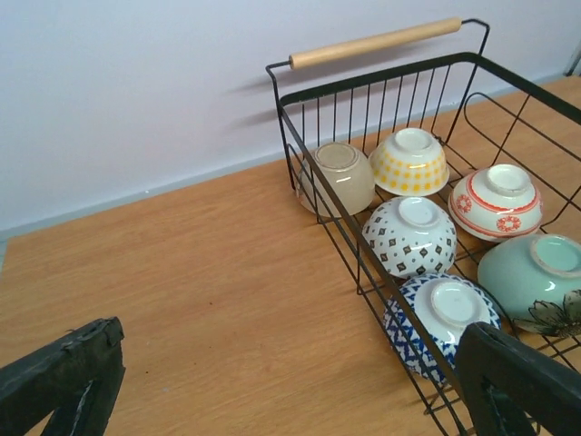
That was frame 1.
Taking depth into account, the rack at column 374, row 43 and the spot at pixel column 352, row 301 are 0.332 meters apart.
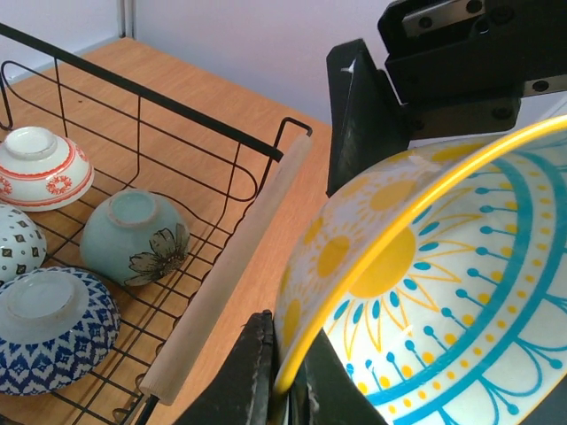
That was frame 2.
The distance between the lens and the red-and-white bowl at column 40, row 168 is 0.390 meters.
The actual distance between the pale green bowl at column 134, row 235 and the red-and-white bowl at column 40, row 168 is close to 0.146 meters.
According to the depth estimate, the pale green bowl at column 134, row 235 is 0.356 meters from the camera.
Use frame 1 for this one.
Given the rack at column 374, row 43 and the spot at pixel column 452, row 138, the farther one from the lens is the spot at pixel column 452, row 138.
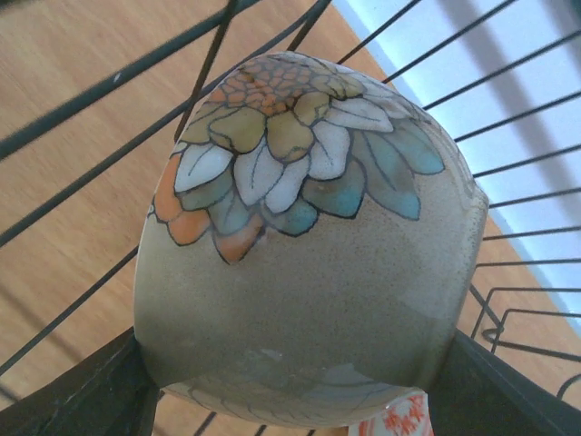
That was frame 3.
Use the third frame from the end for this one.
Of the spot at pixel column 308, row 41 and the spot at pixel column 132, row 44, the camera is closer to the spot at pixel column 132, row 44.
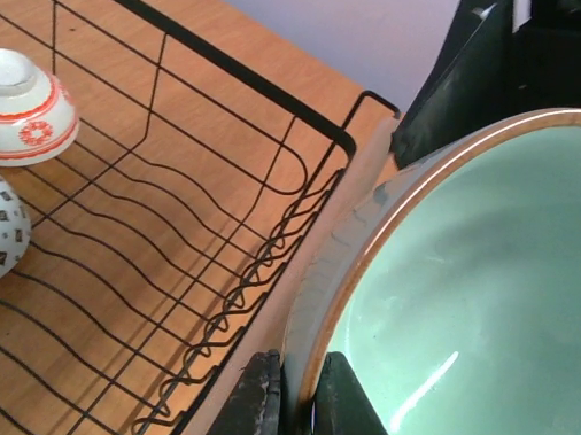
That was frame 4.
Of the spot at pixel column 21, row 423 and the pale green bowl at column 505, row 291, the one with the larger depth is the spot at pixel column 21, row 423.
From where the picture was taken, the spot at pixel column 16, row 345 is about 0.322 meters away.
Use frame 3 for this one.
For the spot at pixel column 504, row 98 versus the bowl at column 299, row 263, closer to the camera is the bowl at column 299, row 263.
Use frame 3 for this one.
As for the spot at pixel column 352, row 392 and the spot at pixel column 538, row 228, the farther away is the spot at pixel column 538, row 228.
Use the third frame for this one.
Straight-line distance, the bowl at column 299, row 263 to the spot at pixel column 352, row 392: 0.022 meters.
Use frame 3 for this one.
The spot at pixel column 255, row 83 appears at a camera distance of 0.081 meters.
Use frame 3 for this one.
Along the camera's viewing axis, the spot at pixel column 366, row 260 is 0.065 meters out.
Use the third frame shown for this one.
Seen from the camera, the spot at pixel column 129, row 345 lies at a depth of 0.076 meters.
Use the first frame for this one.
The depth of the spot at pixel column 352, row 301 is 0.429 meters.
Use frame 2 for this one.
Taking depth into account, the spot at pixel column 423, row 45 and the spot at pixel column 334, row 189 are 0.088 meters apart.
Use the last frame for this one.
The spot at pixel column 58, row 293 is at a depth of 0.341 meters.
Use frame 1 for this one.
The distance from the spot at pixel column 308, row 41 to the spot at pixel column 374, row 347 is 0.420 meters.
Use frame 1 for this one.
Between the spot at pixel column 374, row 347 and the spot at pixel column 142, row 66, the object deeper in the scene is the spot at pixel column 142, row 66.
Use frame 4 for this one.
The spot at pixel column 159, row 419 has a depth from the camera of 0.323 meters.
